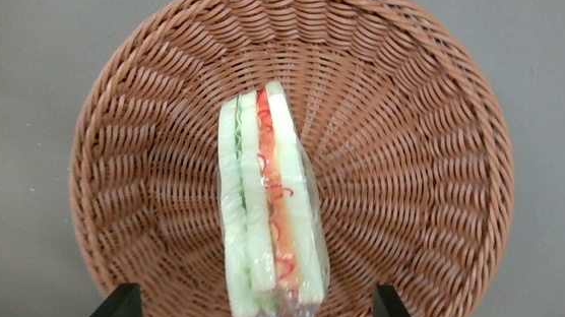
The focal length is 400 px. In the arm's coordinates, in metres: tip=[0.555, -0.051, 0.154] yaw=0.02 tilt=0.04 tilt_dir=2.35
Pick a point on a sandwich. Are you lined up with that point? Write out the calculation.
Sandwich: at (269, 211)
Going straight down, the gripper lands at: (266, 258)
Offset right in the picture: about 0.000 m
Offset up in the picture: about 0.019 m
Picture right, in the arm's axes = (cos(yaw), sin(yaw)) = (cos(0.02), sin(0.02)) = (1.000, 0.020)
Picture up, in the arm's axes = (-sin(yaw), cos(yaw)) = (-0.020, 1.000)
Move = offset right * picture right + offset up * picture up = 0.000 * (1.000, 0.020) + 0.019 * (-0.020, 1.000) = (0.000, 0.019) m
New position = tip + move = (0.555, -0.051) + (0.000, 0.019) = (0.555, -0.032) m
Distance to move = sqrt(0.000^2 + 0.019^2) = 0.019 m
Lined up (within 0.02 m)? 0.019 < 0.02, so yes
